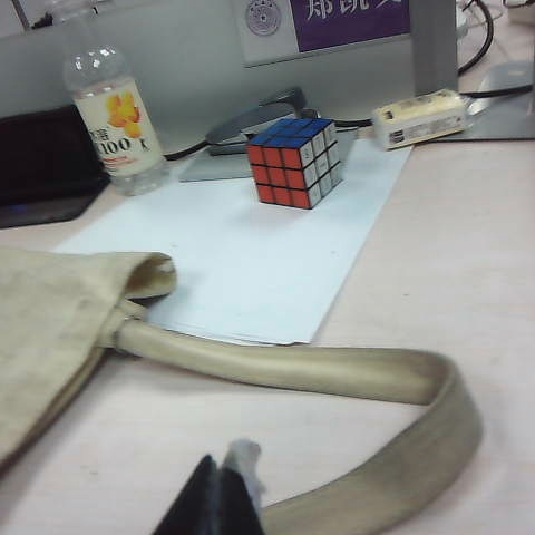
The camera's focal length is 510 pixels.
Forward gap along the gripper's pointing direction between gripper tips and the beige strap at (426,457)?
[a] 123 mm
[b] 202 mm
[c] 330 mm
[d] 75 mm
d
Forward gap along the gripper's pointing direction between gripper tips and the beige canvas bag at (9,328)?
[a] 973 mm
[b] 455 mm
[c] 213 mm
c
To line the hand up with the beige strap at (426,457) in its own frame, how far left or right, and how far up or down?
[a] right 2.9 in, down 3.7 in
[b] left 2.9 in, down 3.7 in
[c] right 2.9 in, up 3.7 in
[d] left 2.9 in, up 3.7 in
a
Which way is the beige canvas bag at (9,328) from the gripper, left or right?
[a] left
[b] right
a
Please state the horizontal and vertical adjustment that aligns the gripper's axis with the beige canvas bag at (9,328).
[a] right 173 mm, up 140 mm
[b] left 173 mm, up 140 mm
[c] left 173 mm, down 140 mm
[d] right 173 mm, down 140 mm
c
